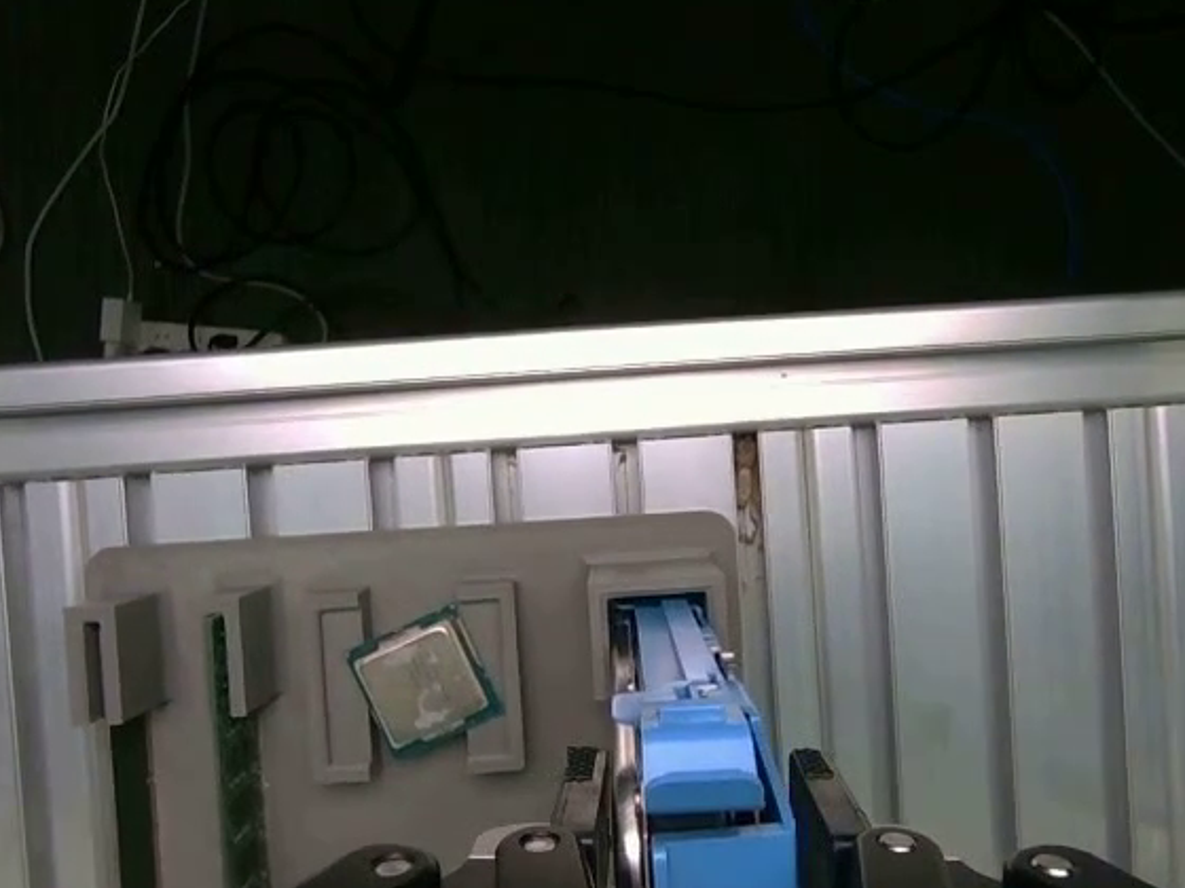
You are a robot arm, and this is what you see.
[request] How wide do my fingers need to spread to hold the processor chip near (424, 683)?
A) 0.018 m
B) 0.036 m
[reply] B
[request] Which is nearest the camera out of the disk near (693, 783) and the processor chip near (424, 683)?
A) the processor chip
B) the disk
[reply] B
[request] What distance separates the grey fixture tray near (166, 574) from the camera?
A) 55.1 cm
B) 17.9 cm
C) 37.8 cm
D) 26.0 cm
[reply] D
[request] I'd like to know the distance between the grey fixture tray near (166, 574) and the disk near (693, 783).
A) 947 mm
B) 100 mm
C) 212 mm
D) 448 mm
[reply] C
